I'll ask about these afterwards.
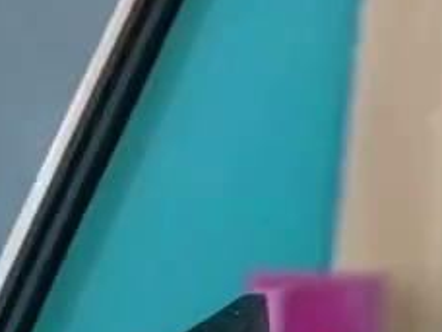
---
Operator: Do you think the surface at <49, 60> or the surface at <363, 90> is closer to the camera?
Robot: surface at <363, 90>
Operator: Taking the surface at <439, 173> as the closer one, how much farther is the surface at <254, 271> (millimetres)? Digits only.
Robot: 54
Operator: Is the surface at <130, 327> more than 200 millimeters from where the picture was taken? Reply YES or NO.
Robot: YES
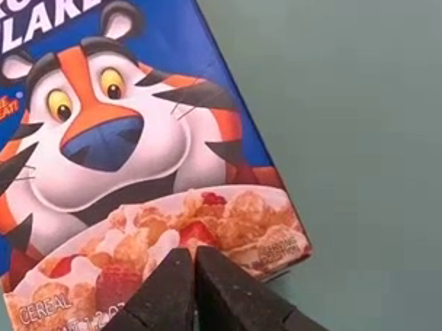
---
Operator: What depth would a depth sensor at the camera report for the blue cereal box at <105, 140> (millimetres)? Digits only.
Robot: 120
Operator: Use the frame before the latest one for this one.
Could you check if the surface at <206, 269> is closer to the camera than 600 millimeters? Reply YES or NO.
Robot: YES
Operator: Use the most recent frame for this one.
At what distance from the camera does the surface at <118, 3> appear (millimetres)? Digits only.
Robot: 135
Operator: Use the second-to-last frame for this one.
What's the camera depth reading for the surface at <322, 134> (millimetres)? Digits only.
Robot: 361
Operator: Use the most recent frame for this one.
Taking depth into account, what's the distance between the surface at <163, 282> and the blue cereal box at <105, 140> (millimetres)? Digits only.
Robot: 49
